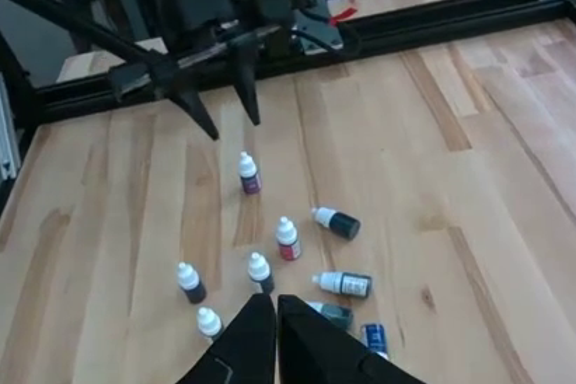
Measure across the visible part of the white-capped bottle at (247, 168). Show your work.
True size ≈ 4.5 cm
Edge pixels: (243, 152), (254, 192)
Size in the image = √((254 - 243)² + (192 - 152)²) = 41 px
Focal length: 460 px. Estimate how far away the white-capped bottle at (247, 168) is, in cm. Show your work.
Distance from the camera = focal length · true size / size in the image = 460 · 4.5 / 41 = 50.5 cm
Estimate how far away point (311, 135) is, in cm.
52.6
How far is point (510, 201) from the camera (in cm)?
41.2
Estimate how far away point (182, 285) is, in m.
0.39
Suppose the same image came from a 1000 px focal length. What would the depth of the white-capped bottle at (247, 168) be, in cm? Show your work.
Distance from the camera = focal length · true size / size in the image = 1000 · 4.5 / 41 = 109.8 cm
